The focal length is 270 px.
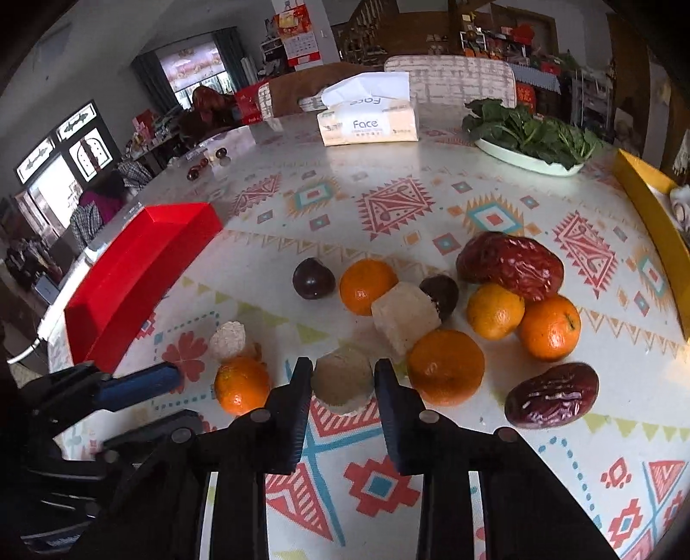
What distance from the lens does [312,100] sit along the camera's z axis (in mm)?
724

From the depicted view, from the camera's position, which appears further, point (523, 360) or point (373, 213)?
point (373, 213)

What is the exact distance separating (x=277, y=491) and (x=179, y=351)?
13.3cm

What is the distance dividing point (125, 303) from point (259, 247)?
0.476 ft

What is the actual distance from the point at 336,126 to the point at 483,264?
1.024ft

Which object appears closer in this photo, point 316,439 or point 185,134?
point 316,439

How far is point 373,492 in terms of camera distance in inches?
3.90

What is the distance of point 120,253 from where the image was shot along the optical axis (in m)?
0.329

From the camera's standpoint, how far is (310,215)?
24.4 centimetres

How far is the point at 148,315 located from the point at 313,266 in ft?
0.615

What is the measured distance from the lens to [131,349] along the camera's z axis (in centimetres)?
19.5

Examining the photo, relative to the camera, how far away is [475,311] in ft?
0.392

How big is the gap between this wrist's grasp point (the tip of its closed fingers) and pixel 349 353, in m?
0.014

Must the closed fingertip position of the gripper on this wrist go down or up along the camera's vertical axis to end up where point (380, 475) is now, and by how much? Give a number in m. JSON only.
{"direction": "down", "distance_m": 0.048}

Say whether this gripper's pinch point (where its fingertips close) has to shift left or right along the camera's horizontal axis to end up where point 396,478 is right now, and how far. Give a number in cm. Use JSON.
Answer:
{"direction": "right", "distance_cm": 2.5}

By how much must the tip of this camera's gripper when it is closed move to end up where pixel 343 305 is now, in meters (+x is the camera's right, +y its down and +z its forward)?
(0.001, -0.031, 0.041)

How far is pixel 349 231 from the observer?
215 mm

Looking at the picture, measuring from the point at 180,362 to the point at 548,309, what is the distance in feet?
0.781

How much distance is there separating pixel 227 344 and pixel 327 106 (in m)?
0.361

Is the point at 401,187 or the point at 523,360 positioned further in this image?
the point at 401,187

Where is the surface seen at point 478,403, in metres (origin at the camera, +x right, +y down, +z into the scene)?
(0.069, 0.054, 0.113)

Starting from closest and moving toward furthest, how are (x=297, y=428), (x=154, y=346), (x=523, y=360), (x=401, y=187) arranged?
(x=297, y=428)
(x=523, y=360)
(x=154, y=346)
(x=401, y=187)

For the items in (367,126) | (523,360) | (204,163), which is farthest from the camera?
(204,163)

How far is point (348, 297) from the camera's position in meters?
0.149

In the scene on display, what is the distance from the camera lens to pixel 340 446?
11.7 cm

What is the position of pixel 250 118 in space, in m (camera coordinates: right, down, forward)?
(-0.959, -1.901, 2.228)

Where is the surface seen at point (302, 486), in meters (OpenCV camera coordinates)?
(-0.019, 0.095, 0.107)
